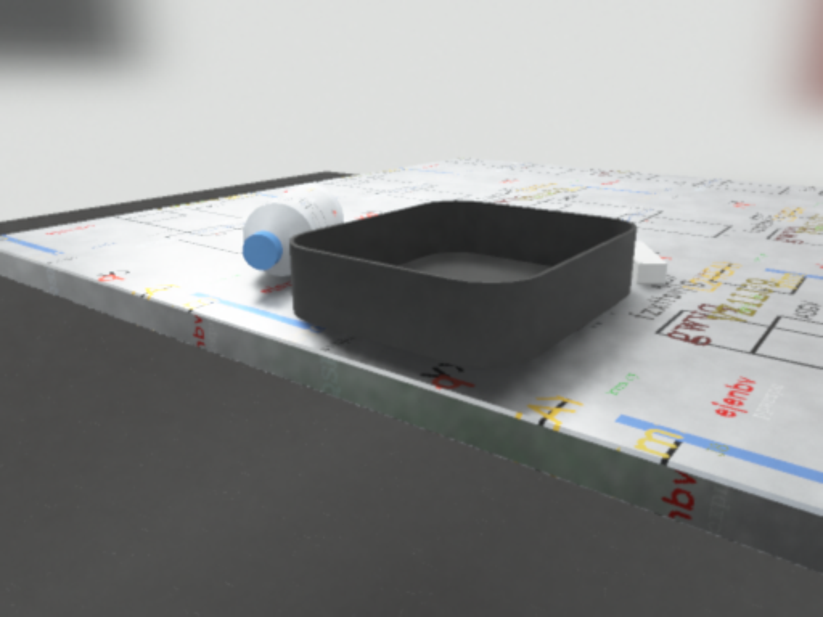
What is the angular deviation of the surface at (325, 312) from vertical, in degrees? 0
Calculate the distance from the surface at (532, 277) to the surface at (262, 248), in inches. 9
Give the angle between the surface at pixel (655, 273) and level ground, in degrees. 90
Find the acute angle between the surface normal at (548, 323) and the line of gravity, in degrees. 90
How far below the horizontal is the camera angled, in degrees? 19
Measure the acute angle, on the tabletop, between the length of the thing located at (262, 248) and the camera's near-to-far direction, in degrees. 9
